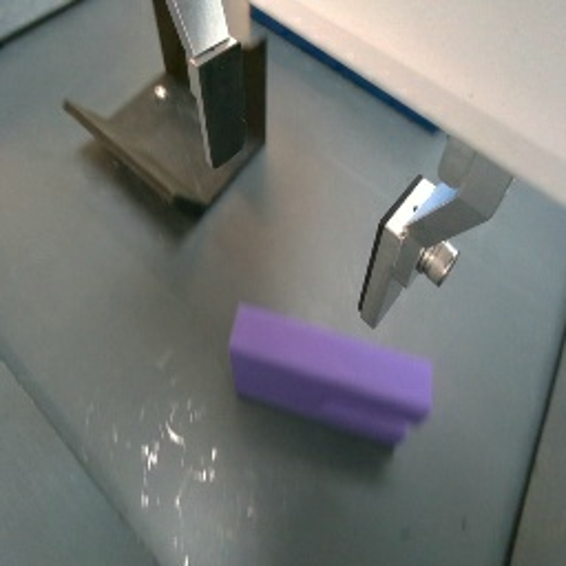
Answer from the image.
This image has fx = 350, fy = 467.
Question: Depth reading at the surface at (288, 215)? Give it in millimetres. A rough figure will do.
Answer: 273 millimeters

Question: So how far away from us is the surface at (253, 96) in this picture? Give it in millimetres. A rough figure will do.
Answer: 276 millimeters

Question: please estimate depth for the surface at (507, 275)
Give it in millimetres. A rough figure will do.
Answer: 258 millimeters

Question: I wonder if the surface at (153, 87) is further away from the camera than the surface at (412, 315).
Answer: yep

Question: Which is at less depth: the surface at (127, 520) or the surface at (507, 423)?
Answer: the surface at (127, 520)

